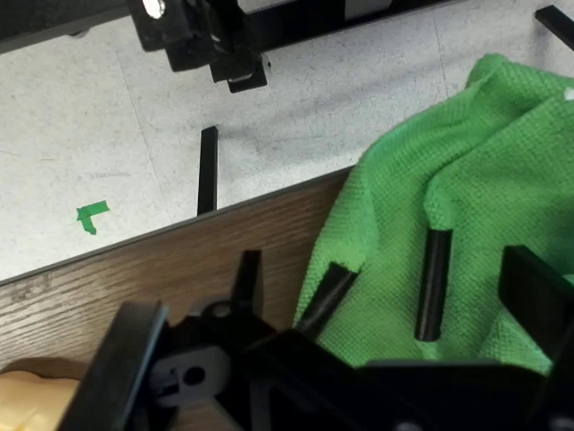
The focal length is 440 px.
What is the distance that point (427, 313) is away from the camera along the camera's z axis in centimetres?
17.5

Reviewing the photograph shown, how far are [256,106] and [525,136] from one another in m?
0.774

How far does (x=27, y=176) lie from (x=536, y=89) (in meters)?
1.062

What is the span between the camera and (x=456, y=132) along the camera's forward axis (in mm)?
167

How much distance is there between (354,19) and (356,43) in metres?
0.054

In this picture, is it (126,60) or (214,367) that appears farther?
(126,60)

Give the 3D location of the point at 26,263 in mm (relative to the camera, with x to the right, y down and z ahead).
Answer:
(-603, 112, 1051)

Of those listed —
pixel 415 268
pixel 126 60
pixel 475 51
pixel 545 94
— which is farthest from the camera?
pixel 126 60

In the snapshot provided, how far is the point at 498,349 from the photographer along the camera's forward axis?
0.539ft

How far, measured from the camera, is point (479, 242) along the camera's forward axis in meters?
0.173

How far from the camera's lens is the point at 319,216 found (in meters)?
0.201

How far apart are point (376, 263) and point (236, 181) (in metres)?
0.769

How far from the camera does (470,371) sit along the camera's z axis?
0.087m

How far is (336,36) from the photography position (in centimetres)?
83.3

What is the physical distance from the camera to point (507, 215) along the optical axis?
16.6cm

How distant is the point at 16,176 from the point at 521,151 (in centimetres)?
107.6

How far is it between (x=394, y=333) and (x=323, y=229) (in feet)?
0.184

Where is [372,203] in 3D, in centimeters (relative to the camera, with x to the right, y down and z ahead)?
(3.5, -0.5, 17.9)

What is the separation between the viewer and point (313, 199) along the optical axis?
200 millimetres

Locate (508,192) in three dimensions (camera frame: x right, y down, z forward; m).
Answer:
(0.085, -0.009, 0.164)

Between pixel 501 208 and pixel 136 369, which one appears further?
pixel 501 208

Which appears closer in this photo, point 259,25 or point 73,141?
point 259,25

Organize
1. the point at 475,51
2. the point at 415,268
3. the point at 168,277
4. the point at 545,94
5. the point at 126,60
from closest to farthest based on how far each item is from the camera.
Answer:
the point at 545,94, the point at 415,268, the point at 168,277, the point at 475,51, the point at 126,60
